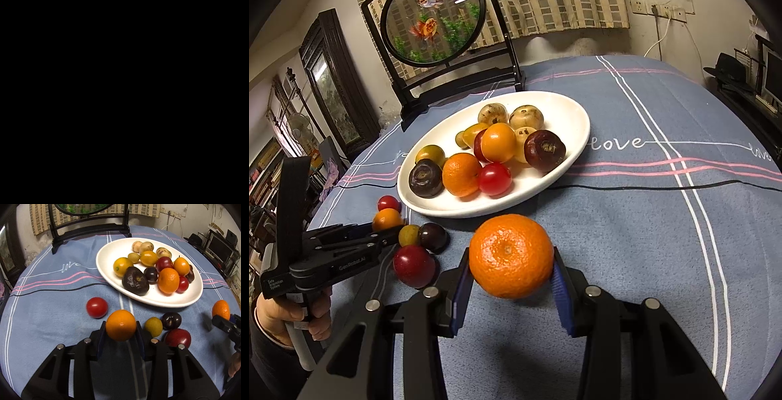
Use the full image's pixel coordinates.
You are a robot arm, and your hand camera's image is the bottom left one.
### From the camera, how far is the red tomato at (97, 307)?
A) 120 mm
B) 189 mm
A

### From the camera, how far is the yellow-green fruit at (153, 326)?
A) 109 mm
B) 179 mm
A

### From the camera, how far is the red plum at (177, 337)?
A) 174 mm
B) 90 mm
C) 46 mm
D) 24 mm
B

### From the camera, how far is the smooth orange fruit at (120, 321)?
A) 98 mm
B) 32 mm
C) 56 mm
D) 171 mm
A

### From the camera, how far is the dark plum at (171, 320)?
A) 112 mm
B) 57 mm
A

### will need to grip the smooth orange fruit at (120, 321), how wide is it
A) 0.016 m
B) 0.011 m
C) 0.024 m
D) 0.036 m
D

